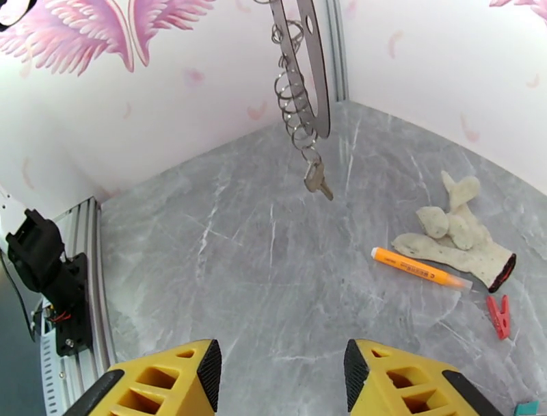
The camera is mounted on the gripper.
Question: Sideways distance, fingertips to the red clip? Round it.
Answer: 0.23 metres to the right

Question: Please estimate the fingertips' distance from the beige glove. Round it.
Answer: 0.30 metres

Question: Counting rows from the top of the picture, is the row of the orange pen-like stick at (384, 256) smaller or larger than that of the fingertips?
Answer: smaller

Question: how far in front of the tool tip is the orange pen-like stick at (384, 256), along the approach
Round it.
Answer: 0.20 metres

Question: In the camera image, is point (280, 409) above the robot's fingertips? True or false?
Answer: false

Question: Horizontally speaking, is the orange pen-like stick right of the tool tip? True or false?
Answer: true

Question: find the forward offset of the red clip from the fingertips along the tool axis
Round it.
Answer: 0.08 metres

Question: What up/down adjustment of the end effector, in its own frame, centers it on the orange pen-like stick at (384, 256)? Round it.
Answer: 0.11 metres down

